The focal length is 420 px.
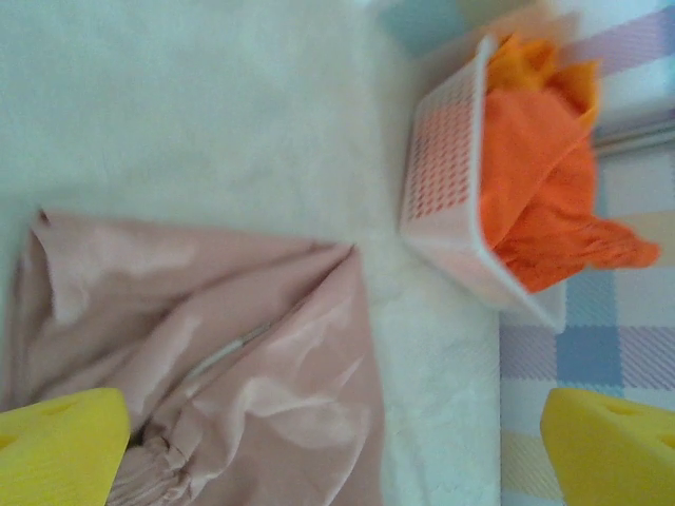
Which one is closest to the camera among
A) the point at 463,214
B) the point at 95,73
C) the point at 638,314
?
the point at 95,73

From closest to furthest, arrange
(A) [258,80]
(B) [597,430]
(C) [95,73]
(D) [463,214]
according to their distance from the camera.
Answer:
(B) [597,430]
(C) [95,73]
(A) [258,80]
(D) [463,214]

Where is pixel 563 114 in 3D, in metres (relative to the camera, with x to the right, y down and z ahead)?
(0.228, -0.138, 0.403)

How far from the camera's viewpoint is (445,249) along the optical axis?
0.421m

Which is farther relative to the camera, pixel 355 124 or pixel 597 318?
pixel 597 318

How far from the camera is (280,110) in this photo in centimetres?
34.3

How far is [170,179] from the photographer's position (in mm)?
262

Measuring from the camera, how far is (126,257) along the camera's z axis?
0.212 m

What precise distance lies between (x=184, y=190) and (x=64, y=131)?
72 millimetres

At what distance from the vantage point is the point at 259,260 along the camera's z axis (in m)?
0.280

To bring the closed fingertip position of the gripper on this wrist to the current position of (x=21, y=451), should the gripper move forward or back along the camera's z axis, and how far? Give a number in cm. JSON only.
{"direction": "back", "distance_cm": 2.9}

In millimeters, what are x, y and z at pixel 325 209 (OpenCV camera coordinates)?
(-6, -41, 375)

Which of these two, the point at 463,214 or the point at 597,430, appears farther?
the point at 463,214

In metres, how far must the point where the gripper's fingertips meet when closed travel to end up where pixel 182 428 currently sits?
0.154

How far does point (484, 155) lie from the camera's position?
1.327ft

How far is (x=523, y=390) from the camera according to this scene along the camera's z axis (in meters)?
0.680

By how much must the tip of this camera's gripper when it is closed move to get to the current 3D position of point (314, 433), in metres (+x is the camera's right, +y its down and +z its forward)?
(-0.012, 0.086, 0.186)

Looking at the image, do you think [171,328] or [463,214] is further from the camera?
[463,214]

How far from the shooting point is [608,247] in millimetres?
423

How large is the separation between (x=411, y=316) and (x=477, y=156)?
0.188m

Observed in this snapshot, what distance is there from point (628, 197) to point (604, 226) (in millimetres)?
253

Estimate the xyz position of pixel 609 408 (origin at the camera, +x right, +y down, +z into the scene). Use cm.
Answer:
(5.4, 3.0, 7.9)

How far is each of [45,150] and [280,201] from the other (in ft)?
0.532

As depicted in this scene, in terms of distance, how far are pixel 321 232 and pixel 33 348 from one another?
9.00 inches

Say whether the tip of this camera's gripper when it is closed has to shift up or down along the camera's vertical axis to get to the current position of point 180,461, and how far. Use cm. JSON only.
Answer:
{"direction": "down", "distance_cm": 6.8}

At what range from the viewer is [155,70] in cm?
26.1
